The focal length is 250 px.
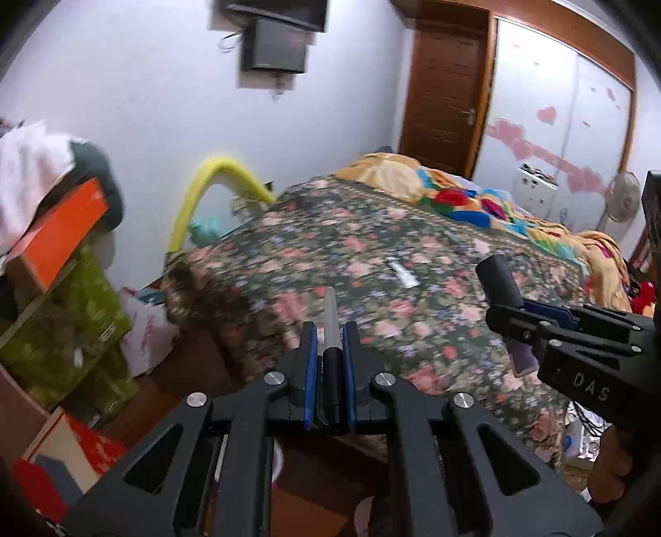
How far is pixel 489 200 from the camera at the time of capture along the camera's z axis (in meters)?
0.95

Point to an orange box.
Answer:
(58, 235)

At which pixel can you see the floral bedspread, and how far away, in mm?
(372, 248), 618 mm

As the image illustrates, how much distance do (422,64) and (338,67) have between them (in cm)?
140.6

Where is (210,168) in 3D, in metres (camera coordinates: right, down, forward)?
(-0.533, -0.430, 0.968)

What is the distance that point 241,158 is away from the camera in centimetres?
113.8

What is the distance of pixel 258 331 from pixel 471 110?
2.86 meters

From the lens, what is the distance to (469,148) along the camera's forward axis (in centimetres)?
224.0

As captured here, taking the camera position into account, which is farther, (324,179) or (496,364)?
(324,179)

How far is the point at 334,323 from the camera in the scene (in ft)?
0.42

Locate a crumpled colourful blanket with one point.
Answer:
(475, 198)

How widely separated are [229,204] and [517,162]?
2.20m

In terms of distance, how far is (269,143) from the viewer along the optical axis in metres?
1.25

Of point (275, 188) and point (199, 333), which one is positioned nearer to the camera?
point (199, 333)

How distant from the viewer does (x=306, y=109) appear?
135.5cm

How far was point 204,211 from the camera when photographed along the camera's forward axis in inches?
41.94

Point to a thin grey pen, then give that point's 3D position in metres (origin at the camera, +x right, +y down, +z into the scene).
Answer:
(331, 318), at (0.000, 0.027, 0.131)

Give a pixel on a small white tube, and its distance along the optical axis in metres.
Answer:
[403,272], 0.552 metres

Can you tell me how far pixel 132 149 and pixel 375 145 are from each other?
2260mm

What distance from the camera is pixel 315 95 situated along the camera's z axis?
1.35m

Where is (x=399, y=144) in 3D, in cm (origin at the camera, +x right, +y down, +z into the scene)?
(80.8, -144.3, 269.2)

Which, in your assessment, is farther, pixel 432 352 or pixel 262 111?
pixel 262 111

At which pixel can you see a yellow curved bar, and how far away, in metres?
[217, 165], 0.995 metres
